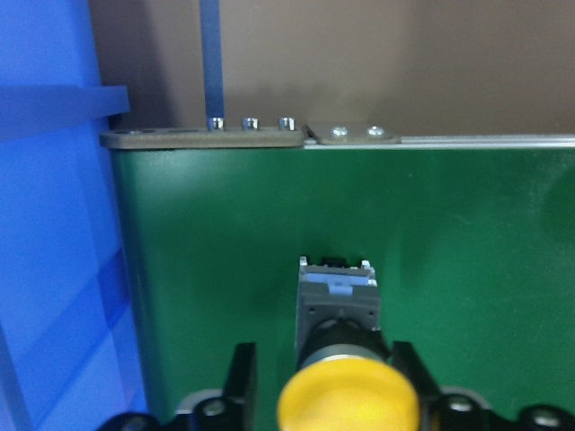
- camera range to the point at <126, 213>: 17.2cm.
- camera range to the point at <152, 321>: 18.8cm.
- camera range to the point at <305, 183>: 17.0cm.
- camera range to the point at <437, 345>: 19.5cm.
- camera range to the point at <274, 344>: 19.3cm.
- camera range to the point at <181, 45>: 21.5cm.
